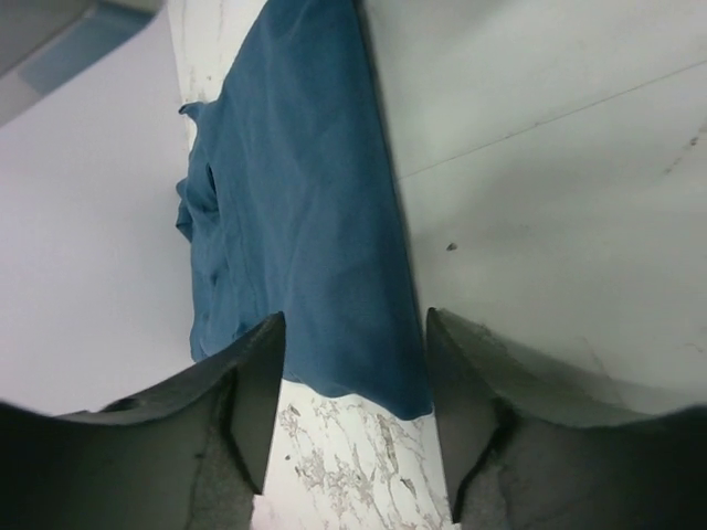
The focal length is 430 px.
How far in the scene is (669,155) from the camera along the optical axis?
8.2 cm

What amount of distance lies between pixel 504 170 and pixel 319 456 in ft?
0.774

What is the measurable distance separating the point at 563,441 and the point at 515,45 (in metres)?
0.096

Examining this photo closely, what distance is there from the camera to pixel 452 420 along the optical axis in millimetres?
111

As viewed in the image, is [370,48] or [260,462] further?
[370,48]

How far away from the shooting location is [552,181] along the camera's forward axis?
105mm

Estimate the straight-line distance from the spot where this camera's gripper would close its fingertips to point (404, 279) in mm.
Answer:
25

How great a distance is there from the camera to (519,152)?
0.112m

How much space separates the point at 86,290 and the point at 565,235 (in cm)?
52.3

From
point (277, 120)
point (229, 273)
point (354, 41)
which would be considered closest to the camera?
point (354, 41)

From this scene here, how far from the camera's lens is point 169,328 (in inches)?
20.79

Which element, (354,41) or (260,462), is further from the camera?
(354,41)

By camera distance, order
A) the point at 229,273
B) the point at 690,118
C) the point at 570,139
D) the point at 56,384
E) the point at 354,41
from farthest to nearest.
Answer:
the point at 56,384
the point at 229,273
the point at 354,41
the point at 570,139
the point at 690,118

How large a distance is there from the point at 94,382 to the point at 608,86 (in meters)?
0.555

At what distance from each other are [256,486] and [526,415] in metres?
0.076

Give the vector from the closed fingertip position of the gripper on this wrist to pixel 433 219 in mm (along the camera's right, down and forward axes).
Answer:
(27, -35, -3)

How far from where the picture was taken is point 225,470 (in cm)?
8.5

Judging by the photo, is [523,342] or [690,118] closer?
[690,118]

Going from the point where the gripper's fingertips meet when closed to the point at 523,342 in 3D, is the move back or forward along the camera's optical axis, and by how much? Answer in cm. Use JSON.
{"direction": "back", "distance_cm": 2.9}

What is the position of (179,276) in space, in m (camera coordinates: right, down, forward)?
(-0.224, 0.012, 0.536)

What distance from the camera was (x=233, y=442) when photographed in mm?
90

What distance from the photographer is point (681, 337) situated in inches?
3.34

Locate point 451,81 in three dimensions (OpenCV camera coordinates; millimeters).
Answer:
(27, -56, 129)

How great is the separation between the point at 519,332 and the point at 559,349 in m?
0.013

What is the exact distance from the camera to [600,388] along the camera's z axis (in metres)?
0.102

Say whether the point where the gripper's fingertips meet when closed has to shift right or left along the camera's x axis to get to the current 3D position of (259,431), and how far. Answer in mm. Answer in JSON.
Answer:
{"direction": "left", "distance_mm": 24}

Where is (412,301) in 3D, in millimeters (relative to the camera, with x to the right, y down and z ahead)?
(20, 13, 161)
